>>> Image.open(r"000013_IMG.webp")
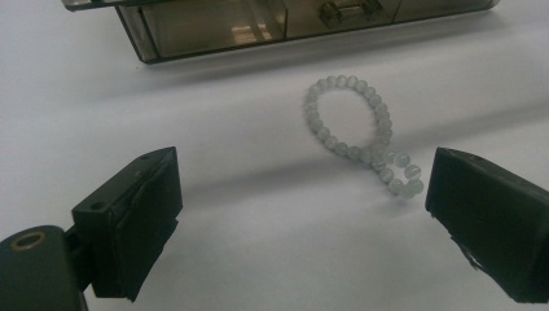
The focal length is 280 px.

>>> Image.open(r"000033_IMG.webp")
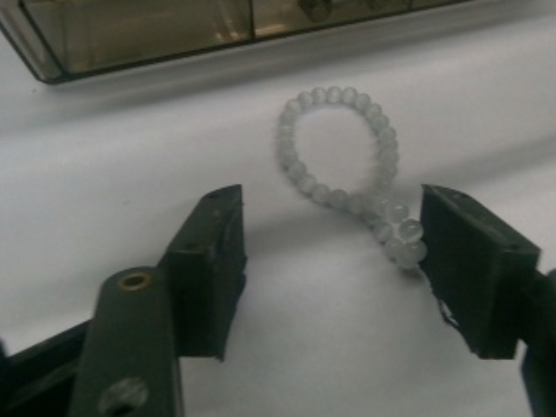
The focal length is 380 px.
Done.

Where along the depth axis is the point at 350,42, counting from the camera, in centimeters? 16.0 centimeters
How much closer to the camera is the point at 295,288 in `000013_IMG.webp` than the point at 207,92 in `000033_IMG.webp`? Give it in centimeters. 4.7 centimeters
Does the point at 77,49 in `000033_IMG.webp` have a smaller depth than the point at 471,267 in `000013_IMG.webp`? no
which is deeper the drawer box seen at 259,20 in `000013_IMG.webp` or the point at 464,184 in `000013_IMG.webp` the drawer box seen at 259,20 in `000013_IMG.webp`
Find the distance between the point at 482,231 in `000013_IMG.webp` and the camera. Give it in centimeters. 7.5 centimeters
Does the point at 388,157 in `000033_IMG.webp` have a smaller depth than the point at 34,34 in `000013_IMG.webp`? yes
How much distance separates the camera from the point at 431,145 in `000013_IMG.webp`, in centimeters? 13.3 centimeters
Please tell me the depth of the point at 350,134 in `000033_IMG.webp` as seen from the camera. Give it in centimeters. 13.3 centimeters
